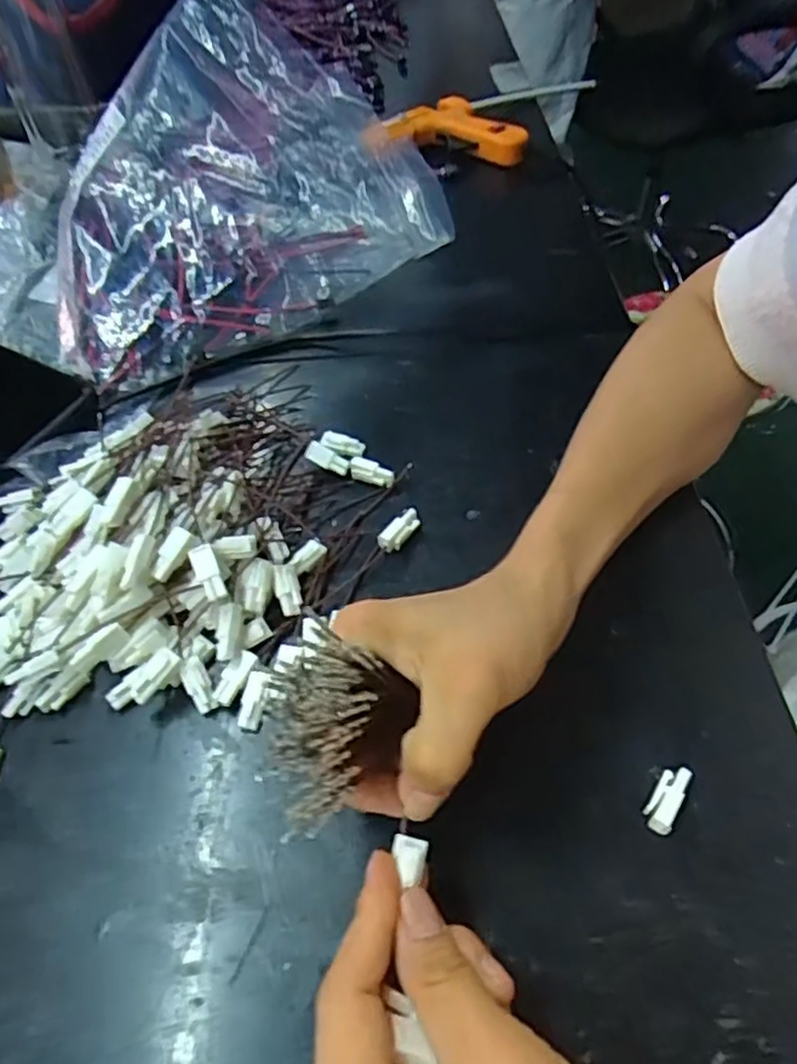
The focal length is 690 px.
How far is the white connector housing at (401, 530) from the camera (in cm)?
35.5
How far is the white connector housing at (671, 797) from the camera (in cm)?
26.6
